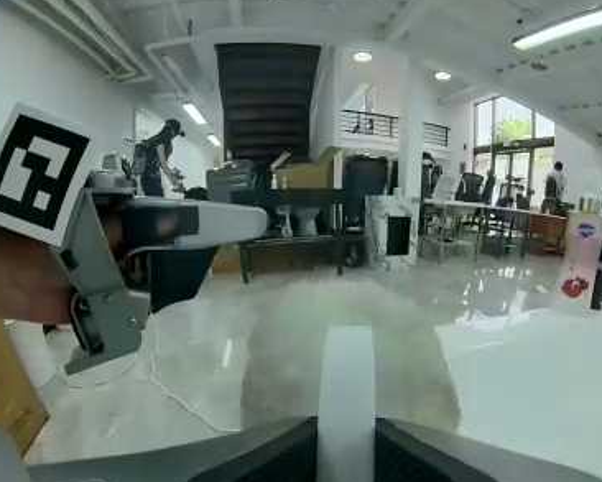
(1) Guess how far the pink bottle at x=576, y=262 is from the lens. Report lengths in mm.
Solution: 277
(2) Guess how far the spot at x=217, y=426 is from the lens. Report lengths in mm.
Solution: 728
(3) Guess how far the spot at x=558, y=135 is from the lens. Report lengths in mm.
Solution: 3651
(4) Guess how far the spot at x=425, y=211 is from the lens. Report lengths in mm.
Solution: 3338
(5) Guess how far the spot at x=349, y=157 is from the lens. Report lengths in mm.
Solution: 3161
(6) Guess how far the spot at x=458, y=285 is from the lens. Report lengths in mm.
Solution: 2052
